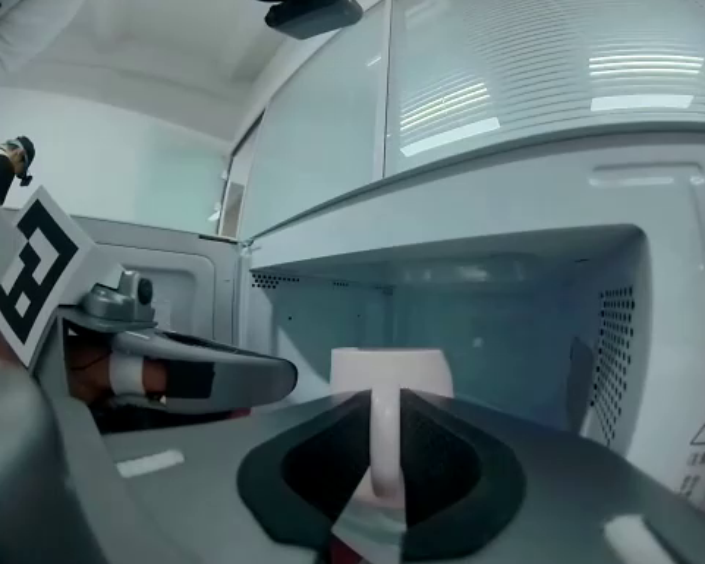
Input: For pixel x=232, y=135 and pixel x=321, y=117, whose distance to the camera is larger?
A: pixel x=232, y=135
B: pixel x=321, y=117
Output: A
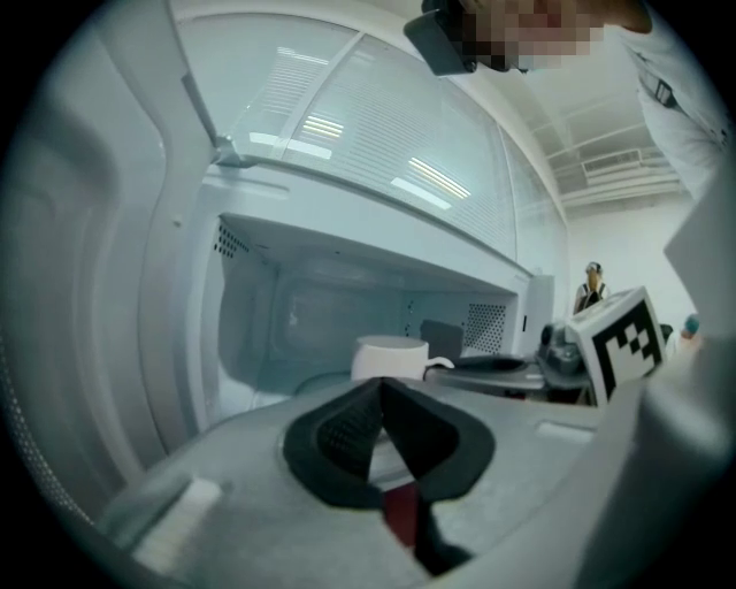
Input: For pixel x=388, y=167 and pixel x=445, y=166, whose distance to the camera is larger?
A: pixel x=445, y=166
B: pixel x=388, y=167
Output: A
